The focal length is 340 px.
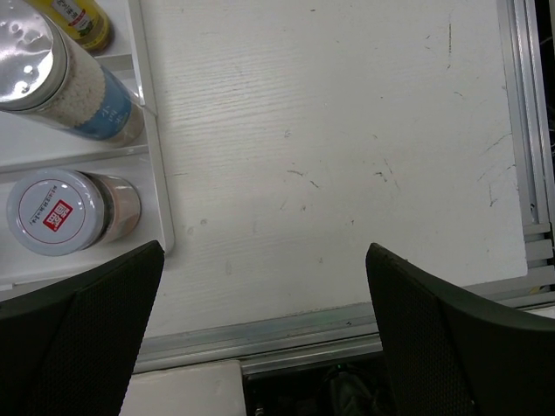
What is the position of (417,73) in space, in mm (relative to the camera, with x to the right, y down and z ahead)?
(142, -136, 346)

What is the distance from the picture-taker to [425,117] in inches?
13.70

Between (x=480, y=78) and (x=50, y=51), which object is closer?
(x=50, y=51)

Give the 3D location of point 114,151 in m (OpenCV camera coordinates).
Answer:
(-0.150, -0.052, 0.315)

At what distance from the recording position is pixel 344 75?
1.123 ft

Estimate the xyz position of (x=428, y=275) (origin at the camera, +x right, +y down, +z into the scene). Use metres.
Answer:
(0.047, 0.021, 0.106)

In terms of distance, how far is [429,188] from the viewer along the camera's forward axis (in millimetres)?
350

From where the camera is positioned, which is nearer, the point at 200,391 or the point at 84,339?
the point at 84,339

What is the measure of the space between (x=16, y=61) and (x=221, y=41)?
19.8 cm

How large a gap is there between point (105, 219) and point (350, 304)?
24.1 cm

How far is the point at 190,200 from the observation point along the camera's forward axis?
0.34 meters

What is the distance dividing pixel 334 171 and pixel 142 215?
192mm

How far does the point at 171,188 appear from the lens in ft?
1.10

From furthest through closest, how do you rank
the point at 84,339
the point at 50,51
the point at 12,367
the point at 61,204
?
the point at 61,204 → the point at 50,51 → the point at 84,339 → the point at 12,367

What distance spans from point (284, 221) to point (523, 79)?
11.54 inches

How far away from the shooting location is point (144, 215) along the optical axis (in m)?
0.33

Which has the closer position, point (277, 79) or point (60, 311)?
point (60, 311)

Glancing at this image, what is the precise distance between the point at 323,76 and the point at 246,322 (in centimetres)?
25.9

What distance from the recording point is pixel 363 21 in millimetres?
342

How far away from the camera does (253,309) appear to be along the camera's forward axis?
343mm

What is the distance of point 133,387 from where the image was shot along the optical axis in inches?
13.04

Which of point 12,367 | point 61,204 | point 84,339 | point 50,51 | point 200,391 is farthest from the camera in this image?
point 200,391

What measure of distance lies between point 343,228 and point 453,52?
212mm
